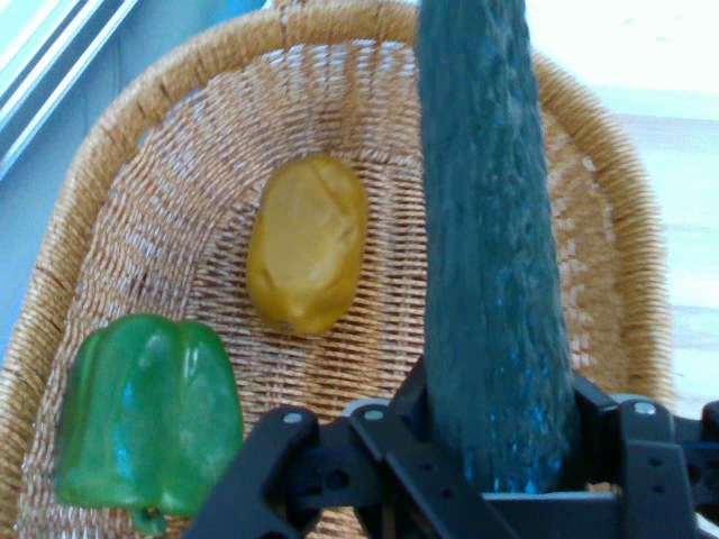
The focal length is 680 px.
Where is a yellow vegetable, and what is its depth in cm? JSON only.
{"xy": [310, 221], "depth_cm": 30.5}
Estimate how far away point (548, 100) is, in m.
0.331
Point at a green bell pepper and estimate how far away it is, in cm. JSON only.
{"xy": [148, 438], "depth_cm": 25.6}
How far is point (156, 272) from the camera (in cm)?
35.2
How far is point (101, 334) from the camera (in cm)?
27.9
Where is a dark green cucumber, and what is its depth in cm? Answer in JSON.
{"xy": [502, 409], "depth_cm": 13.6}
